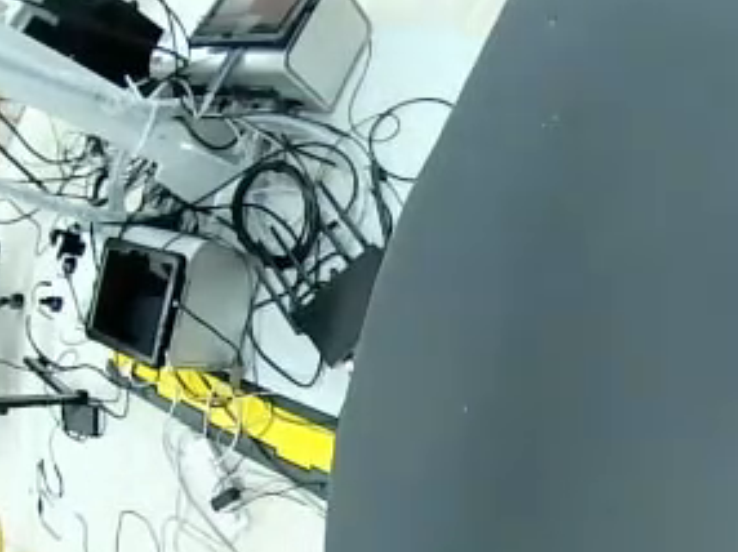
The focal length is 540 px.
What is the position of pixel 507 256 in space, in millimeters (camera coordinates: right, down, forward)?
(70, -10, 270)

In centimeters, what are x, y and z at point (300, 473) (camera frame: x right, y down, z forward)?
(-16.6, 41.0, 112.8)

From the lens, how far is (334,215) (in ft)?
3.51

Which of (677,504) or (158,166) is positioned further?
(158,166)

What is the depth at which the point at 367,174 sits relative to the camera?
1059mm

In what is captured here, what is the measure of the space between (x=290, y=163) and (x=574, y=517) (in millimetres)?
982

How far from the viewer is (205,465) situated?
1254 mm

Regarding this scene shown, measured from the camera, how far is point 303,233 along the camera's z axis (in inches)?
42.73

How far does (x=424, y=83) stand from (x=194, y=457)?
99.4cm

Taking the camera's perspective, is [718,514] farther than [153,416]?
No

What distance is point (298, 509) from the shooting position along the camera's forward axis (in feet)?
3.72

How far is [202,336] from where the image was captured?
986mm

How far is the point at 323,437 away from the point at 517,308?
2.917 feet

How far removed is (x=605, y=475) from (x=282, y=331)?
896 millimetres

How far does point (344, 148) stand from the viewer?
42.93 inches

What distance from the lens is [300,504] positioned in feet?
3.71

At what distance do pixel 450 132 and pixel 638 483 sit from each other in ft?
0.70

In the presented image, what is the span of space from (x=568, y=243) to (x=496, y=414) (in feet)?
0.31

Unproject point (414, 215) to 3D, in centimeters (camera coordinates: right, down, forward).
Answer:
(2.3, -3.3, 29.6)

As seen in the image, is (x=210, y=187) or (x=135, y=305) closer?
(x=135, y=305)

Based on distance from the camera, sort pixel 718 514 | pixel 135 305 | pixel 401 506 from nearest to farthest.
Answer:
pixel 718 514, pixel 401 506, pixel 135 305

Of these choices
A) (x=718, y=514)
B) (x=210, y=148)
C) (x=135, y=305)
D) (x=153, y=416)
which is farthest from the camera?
(x=153, y=416)

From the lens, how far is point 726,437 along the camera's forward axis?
20.8 centimetres
